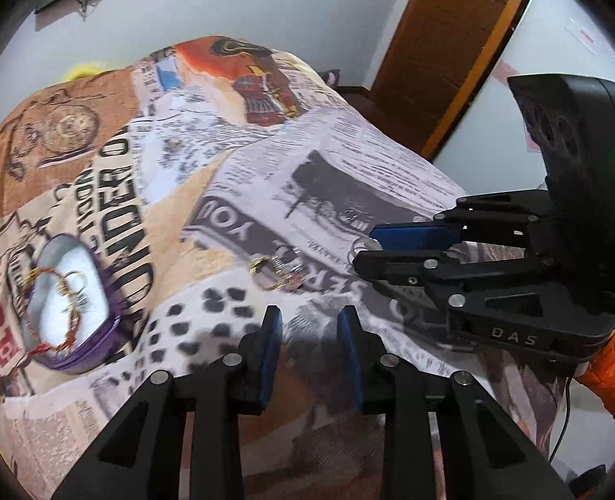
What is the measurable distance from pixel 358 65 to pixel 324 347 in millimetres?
2154

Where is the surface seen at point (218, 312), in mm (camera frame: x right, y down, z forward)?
(-46, 32, 117)

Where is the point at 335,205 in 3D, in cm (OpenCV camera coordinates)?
(2.2, -3.6, 19.5)

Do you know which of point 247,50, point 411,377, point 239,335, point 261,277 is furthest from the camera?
point 247,50

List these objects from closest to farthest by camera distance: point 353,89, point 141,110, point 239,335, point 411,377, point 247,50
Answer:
point 411,377, point 239,335, point 141,110, point 247,50, point 353,89

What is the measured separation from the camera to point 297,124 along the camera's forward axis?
0.276 metres

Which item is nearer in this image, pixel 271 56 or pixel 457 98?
pixel 271 56

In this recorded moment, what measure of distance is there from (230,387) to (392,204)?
0.197 meters

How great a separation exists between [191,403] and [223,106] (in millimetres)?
358

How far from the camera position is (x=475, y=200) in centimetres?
13.6

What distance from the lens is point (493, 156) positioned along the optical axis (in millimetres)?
778

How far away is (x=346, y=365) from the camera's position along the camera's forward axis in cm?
11.3

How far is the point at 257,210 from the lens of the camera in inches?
6.30

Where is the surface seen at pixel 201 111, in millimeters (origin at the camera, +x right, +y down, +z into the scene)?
(-147, -190, 278)

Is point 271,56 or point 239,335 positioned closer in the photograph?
point 239,335

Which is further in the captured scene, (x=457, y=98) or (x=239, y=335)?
(x=457, y=98)

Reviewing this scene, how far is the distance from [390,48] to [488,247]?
203.2 centimetres

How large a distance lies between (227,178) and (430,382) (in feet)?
0.560

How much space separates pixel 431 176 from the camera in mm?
256

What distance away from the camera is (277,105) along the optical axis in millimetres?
355

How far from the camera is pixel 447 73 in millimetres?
1145

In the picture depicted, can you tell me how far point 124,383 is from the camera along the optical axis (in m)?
0.112

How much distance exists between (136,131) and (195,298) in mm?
247
